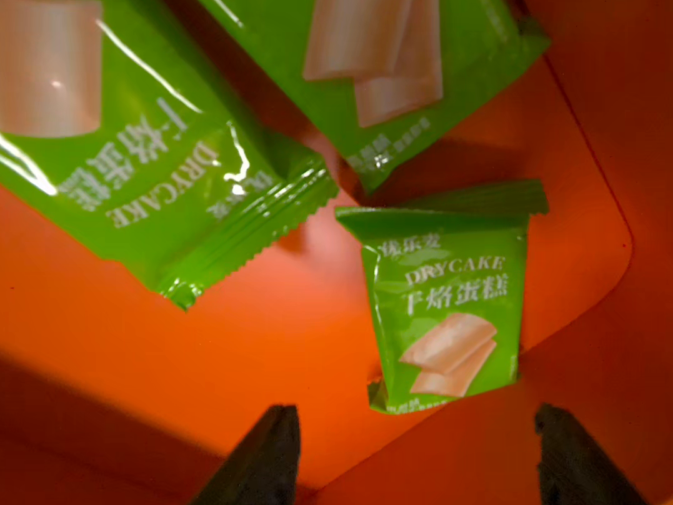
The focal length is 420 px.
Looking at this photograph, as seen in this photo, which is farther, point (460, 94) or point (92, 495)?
point (92, 495)

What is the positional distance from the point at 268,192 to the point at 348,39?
0.034 m

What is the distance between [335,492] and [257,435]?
102mm

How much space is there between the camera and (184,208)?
9.3 centimetres

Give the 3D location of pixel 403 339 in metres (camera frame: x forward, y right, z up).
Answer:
(0.118, 0.019, -0.022)

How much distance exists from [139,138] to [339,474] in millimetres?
142

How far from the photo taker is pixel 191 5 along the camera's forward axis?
0.274ft

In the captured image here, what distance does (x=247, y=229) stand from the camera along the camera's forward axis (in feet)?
0.317

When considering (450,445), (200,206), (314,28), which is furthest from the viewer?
(450,445)

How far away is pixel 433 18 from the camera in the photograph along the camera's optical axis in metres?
0.072

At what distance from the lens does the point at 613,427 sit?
0.339ft

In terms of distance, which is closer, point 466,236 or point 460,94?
point 460,94

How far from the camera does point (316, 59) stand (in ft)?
0.249

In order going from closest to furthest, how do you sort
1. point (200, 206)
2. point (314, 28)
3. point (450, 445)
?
point (314, 28), point (200, 206), point (450, 445)

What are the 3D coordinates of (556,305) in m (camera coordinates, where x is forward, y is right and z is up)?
(0.130, 0.073, -0.017)

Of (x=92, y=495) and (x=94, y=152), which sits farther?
(x=92, y=495)

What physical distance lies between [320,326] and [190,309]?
0.036m

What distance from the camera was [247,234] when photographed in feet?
0.319

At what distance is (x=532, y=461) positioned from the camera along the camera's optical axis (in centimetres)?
11.9

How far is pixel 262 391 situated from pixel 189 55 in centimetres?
10.3

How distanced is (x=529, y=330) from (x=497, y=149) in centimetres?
6.5

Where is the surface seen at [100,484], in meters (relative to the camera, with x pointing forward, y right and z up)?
(0.167, -0.074, -0.069)

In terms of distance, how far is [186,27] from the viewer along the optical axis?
0.085 metres
